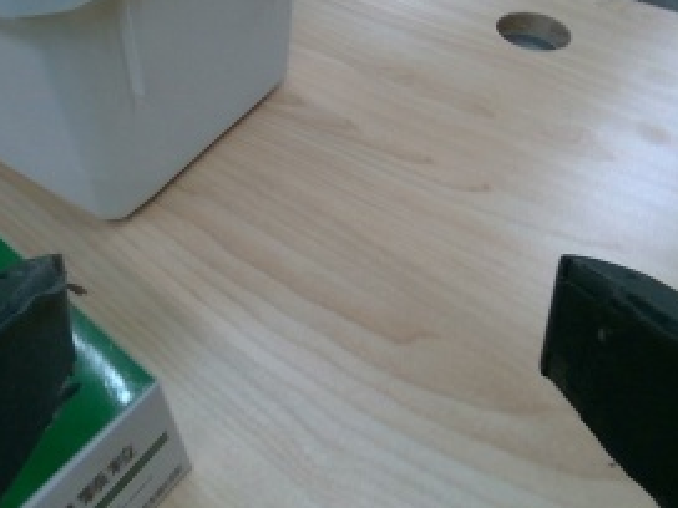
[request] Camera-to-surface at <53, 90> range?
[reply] 184 mm
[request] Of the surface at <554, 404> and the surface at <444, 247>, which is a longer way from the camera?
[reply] The surface at <444, 247>
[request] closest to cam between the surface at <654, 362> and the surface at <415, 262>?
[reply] The surface at <654, 362>
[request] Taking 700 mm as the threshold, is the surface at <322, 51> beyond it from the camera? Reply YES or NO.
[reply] NO
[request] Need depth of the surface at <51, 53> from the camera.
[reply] 172 mm
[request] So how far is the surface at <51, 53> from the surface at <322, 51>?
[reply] 216 mm
